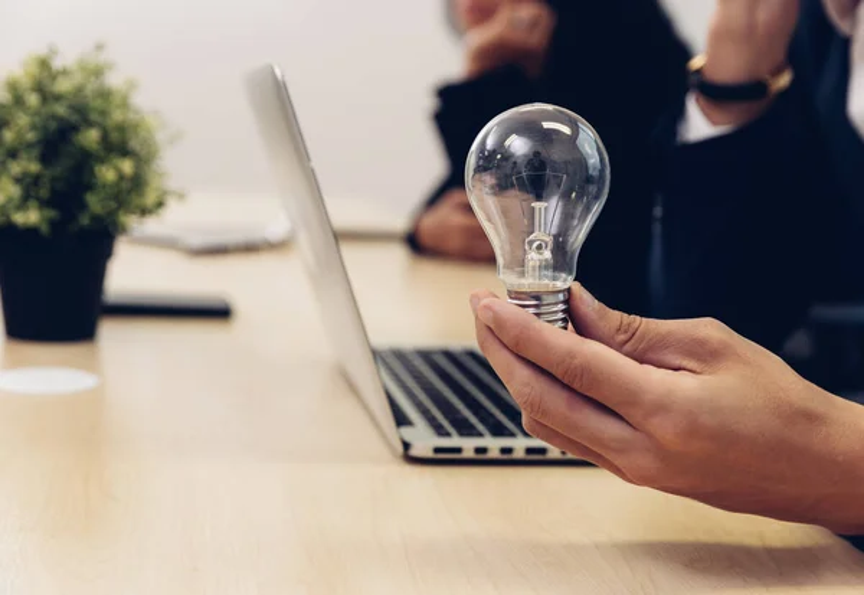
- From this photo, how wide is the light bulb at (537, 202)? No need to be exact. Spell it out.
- Sixty-three millimetres.
